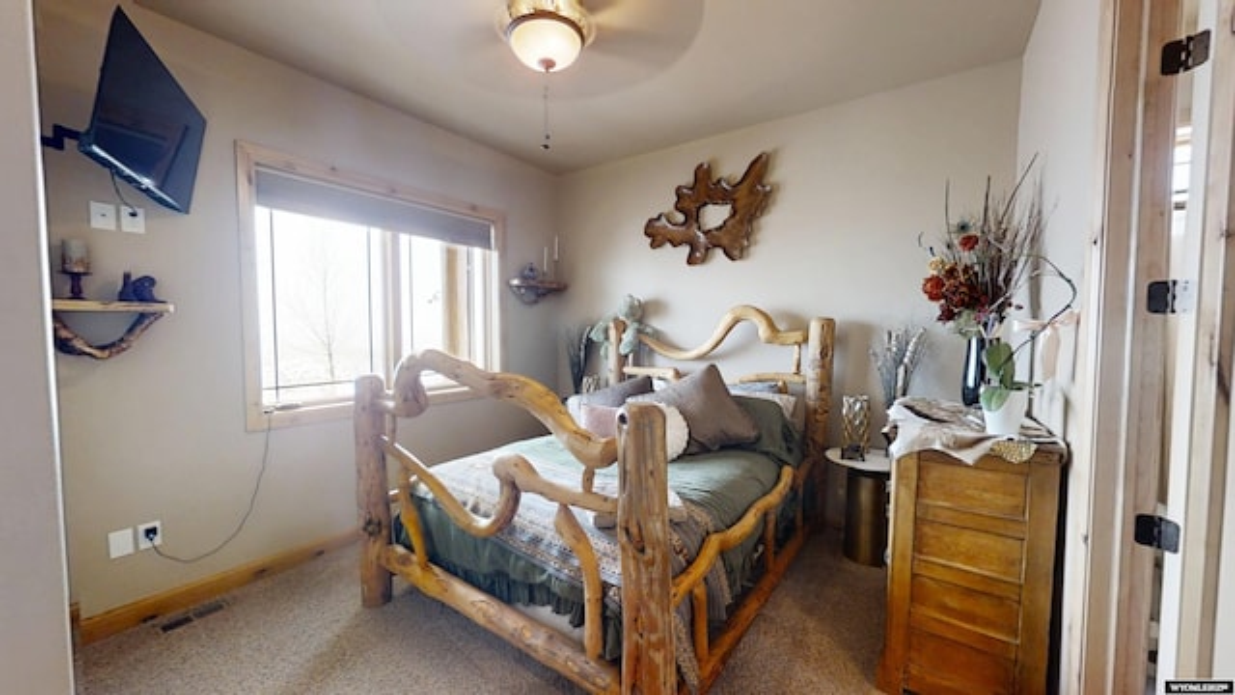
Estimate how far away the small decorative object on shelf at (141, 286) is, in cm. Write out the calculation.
Edges: (117, 299), (159, 299)
Physical size ~ 16.9 cm
Apparent size = 159 - 117 = 42 px
Focal length ~ 460 px
Distance = focal length * physical size / apparent size = 460 * 16.9 / 42 = 185.1 cm
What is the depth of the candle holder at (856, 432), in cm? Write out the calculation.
Edges: (856, 394), (855, 460)
Physical size ~ 35.4 cm
Apparent size = sqrt((856 - 855)**2 + (460 - 394)**2) = 66 px
Distance = focal length * physical size / apparent size = 460 * 35.4 / 66 = 246.7 cm
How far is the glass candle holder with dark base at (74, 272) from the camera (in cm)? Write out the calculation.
Edges: (74, 238), (76, 299)
Physical size ~ 22.8 cm
Apparent size = sqrt((76 - 74)**2 + (299 - 238)**2) = 61 px
Distance = focal length * physical size / apparent size = 460 * 22.8 / 61 = 171.9 cm
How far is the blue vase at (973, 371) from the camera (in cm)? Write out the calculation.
Edges: (977, 335), (970, 406)
Physical size ~ 27.9 cm
Apparent size = sqrt((977 - 970)**2 + (406 - 335)**2) = 71 px
Distance = focal length * physical size / apparent size = 460 * 27.9 / 71 = 180.8 cm
